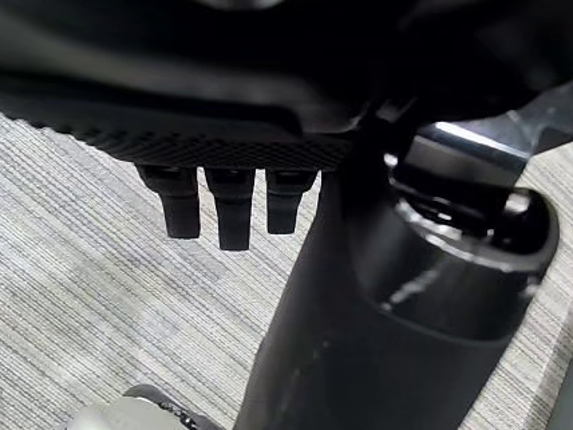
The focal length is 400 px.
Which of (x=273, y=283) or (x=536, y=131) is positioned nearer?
(x=536, y=131)

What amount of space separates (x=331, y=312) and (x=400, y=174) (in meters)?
0.029

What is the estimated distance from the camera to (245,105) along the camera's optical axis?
0.063 metres

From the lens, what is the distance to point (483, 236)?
73 millimetres

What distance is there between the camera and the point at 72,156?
56.9cm

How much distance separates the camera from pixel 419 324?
7.0cm

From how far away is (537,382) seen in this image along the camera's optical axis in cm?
72.2

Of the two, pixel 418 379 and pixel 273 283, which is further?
pixel 273 283

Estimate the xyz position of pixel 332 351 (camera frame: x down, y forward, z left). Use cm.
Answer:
(2.7, 7.8, -0.9)

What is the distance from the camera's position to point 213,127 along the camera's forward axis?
6.9 centimetres

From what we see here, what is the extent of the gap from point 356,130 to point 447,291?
0.032 m

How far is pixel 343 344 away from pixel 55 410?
544 millimetres

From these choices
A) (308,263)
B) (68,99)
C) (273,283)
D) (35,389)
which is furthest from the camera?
(273,283)

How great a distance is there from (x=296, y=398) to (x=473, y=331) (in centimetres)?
3.9

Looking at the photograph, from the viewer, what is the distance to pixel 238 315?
0.583 m

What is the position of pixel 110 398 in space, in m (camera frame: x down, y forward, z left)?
(0.234, 0.503, 0.225)

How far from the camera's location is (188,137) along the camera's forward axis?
7.4 cm

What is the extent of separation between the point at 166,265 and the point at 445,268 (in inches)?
21.24

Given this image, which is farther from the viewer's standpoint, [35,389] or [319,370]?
[35,389]

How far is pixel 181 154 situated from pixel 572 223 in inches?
38.94

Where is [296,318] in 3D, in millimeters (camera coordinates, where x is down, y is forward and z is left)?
(22, 86, -2)

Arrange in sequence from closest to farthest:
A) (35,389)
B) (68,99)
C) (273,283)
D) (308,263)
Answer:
(68,99) → (308,263) → (35,389) → (273,283)

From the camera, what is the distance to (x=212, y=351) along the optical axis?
0.557 m
